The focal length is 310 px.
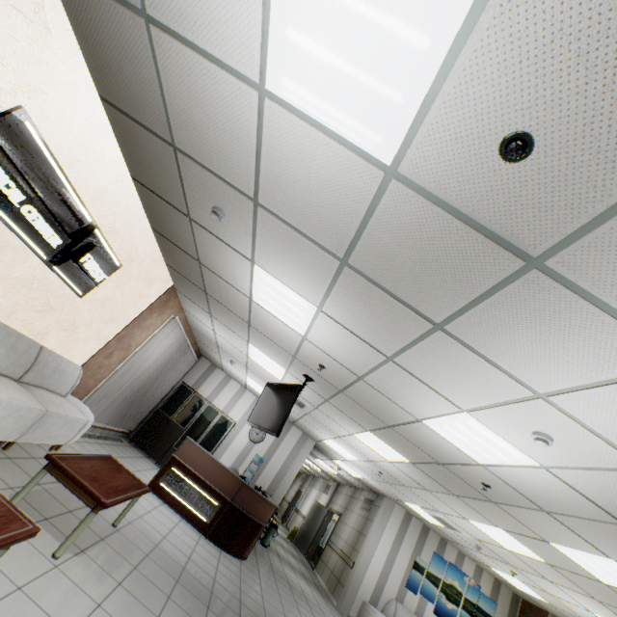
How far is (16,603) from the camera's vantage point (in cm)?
211

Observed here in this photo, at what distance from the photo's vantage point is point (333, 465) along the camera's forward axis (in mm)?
12141

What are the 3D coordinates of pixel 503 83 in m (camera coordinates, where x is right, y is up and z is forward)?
(0.84, 0.96, 1.32)

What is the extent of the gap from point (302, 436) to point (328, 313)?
8.16 metres

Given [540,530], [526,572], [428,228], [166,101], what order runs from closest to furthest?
1. [428,228]
2. [166,101]
3. [540,530]
4. [526,572]

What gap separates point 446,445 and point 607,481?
1785 mm

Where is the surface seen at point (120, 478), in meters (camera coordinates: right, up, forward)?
(-2.32, -2.09, 3.80)

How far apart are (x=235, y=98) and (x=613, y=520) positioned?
549 cm

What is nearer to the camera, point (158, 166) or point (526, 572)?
point (158, 166)

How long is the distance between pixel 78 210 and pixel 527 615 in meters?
15.1

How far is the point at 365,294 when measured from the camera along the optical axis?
2949 mm

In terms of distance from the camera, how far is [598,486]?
3.05 meters

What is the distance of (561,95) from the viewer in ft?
4.10

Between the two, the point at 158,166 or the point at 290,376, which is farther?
the point at 290,376

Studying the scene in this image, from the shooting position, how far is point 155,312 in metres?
6.60

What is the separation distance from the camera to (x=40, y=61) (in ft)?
8.46

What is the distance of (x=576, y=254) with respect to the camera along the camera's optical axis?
165 cm

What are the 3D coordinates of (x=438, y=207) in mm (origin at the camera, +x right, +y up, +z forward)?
(798, 620, 1898)

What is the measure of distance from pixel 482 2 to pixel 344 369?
13.0 feet

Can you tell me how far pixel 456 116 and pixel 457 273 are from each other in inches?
39.8

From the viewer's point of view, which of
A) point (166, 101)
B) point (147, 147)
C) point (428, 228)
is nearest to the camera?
point (428, 228)

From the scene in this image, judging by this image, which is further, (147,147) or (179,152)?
(147,147)

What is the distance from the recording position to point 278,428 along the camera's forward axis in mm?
4703
